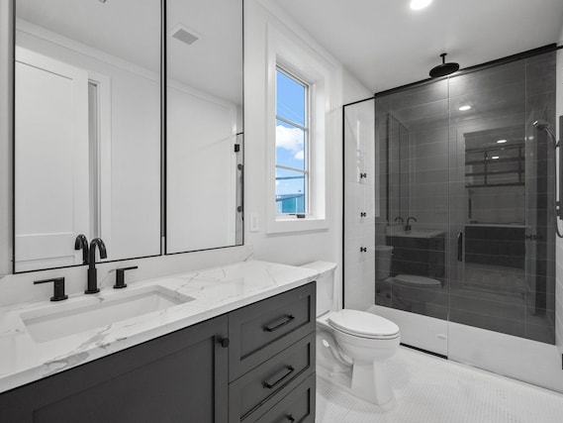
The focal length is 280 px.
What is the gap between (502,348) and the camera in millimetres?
2145

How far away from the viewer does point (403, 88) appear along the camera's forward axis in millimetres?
2583

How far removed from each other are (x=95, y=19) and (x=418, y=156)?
2.57 metres

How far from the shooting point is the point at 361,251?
284 cm

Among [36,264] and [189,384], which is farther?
[36,264]

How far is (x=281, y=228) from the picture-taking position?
1.98 metres

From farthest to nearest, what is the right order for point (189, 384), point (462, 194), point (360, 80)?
point (360, 80), point (462, 194), point (189, 384)

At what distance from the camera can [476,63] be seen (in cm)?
268

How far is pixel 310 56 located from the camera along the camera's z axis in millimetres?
2302

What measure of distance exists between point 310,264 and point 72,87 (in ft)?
5.89

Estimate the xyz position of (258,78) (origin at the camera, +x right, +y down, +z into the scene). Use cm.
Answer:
(-15, -86, 184)

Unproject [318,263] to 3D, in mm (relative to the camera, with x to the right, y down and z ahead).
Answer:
(299, 418, 2299)

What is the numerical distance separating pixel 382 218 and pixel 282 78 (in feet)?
5.32

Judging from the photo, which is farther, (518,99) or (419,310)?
(419,310)

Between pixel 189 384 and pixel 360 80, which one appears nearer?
pixel 189 384

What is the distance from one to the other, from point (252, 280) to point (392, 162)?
2162 mm

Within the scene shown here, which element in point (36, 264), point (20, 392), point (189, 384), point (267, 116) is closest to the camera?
point (20, 392)

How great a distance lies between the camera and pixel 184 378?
0.83 meters

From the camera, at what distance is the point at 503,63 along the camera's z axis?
2076 mm

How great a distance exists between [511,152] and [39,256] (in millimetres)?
2969

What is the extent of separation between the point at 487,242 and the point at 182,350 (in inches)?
98.1

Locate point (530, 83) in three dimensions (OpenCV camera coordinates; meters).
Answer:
(1.87, -0.96, 2.10)

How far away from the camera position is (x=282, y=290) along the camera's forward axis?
3.83 ft
